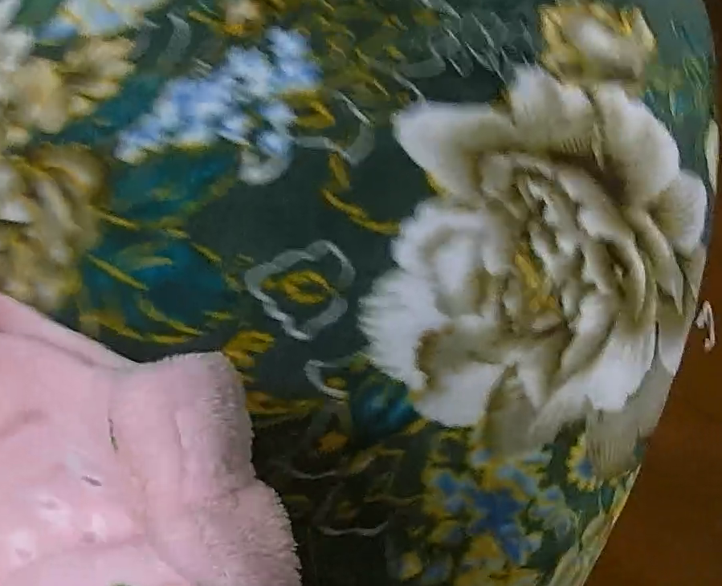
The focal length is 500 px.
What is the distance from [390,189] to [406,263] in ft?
0.147

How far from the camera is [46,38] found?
288mm

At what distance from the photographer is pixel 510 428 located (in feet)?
0.897

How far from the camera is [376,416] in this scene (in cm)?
26.9

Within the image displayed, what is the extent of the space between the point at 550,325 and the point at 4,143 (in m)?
0.381

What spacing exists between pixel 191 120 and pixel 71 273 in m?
0.122

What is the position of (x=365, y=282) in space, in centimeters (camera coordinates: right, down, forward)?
(0.2, -0.6, 27.8)

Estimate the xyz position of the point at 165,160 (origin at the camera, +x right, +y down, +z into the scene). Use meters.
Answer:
(-0.114, -0.085, 0.279)

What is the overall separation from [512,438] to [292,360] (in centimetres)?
13.6

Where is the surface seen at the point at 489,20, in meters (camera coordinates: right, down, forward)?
(0.102, -0.202, 0.315)

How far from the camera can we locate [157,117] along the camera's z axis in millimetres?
282

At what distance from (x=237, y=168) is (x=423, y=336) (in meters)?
0.144

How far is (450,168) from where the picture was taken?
29.1 centimetres

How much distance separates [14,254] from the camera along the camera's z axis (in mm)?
265

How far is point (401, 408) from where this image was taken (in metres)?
0.271

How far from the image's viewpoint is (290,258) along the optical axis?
276mm

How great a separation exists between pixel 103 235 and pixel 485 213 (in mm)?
229

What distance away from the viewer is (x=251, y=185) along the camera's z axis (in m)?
0.280
